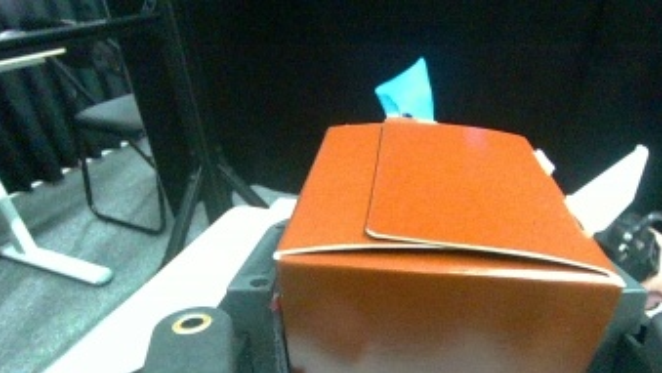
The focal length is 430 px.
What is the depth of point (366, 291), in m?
0.068
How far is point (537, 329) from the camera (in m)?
0.070
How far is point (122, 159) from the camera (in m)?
2.265
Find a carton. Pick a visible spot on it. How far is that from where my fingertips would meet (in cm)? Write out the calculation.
Where the fingertips would meet: pixel (414, 242), depth ≈ 11.2 cm
Carton: pixel (450, 286), depth ≈ 6.7 cm
Ahead = object depth - fingertip depth = 6.7 - 11.2 = -4.5 cm
Right of the fingertips ≈ 0.2 cm
Down from the fingertips ≈ 0.6 cm
Distance = sqrt(ahead^2 + right^2 + down^2) = sqrt((-4.5)^2 + 0.2^2 + 0.6^2) = 4.5 cm
